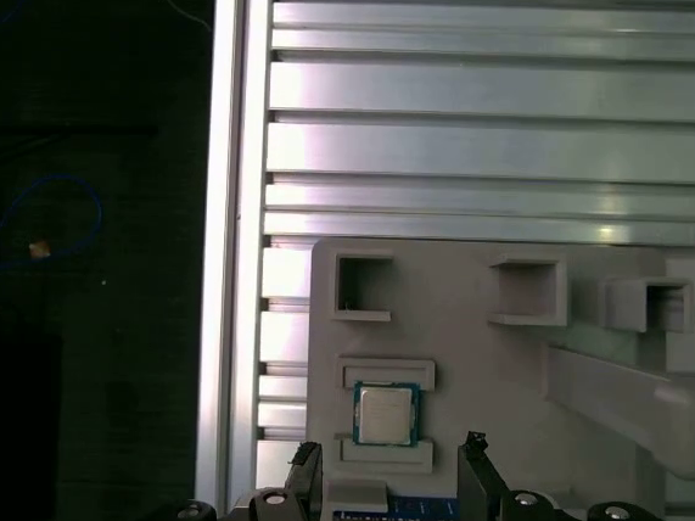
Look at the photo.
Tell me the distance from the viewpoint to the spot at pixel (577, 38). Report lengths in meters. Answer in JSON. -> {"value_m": 0.31}
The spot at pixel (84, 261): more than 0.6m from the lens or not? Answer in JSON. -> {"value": true}
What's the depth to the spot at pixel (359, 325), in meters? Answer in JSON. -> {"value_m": 0.29}
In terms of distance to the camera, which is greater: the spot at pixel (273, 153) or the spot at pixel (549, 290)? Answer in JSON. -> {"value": "spot at pixel (273, 153)"}
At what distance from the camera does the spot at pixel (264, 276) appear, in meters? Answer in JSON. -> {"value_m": 0.31}
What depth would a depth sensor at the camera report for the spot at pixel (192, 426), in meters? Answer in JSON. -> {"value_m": 1.14}
